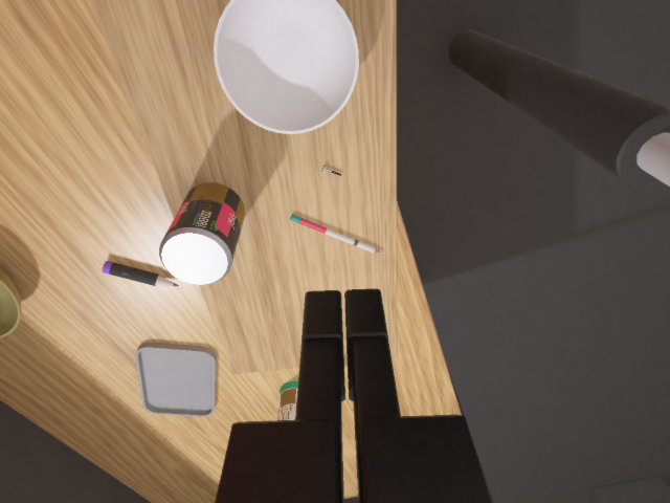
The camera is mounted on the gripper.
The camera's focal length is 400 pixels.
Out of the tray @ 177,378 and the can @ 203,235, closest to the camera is the can.
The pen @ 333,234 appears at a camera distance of 52 centimeters.
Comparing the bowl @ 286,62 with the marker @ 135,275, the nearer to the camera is the bowl.
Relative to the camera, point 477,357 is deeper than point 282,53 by 138 centimeters.
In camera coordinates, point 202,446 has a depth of 83 centimeters.
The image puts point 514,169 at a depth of 125 centimeters.
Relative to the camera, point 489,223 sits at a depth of 137 centimeters.
